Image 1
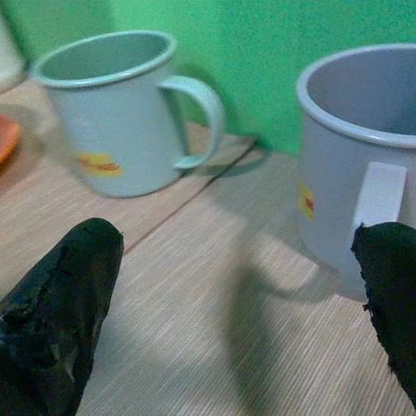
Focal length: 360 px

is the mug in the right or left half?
Left
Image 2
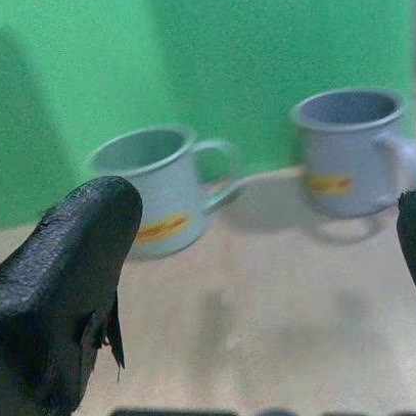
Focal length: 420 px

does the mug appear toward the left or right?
Right
